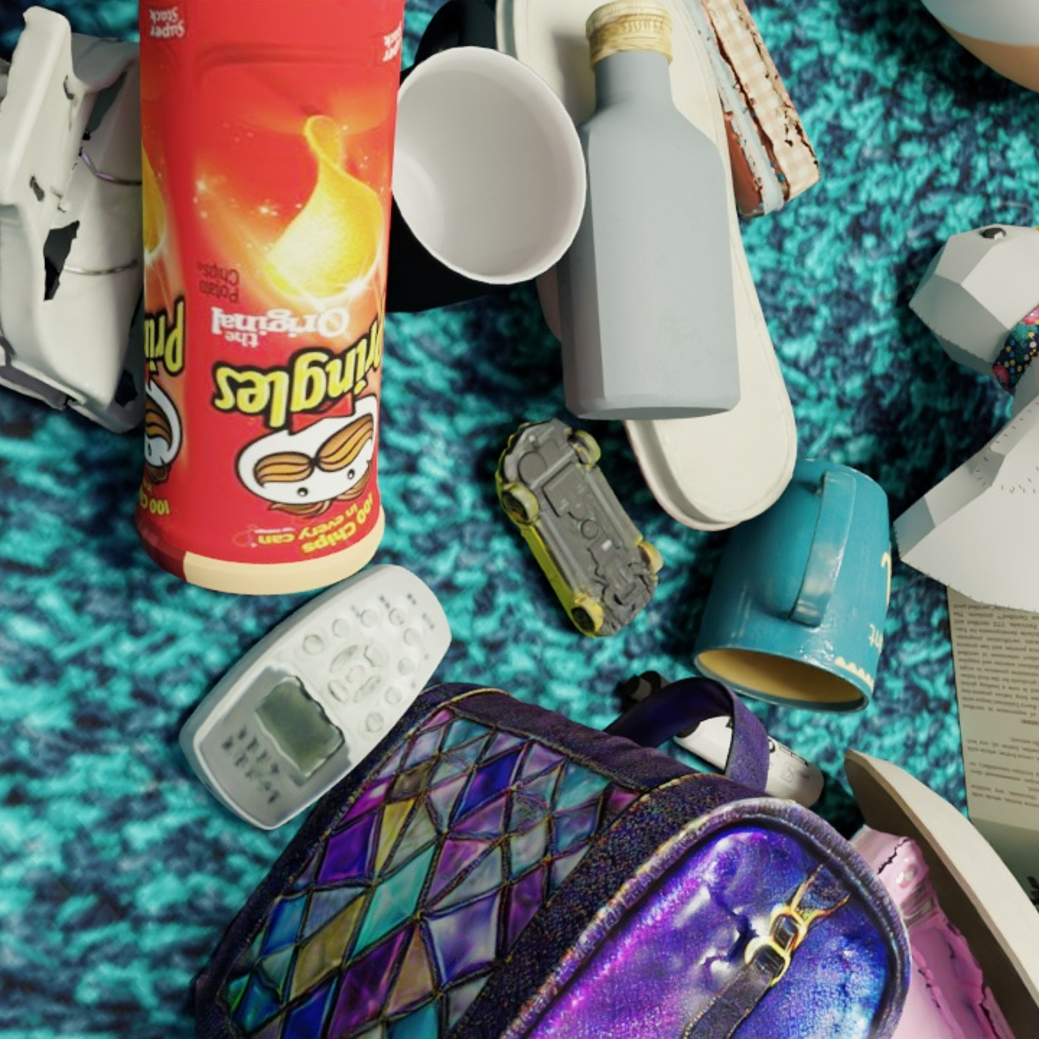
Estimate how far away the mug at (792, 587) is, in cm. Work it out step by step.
Opposite edges: (800, 461), (800, 709)
Actual span: about 11.5 cm
Span in pixels = 709 - 461 = 248 px
Focal length: about 1320 px
Depth = focal length * actual span / span in pixels = 1320 * 11.5 / 248 = 61.2 cm
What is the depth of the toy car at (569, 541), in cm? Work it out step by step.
Opposite edges: (519, 426), (635, 616)
Actual span: about 9.8 cm
Span in pixels = sqrt((635 - 519)^2 + (616 - 426)^2) = 223 px
Depth = focal length * actual span / span in pixels = 1320 * 9.8 / 223 = 58.0 cm
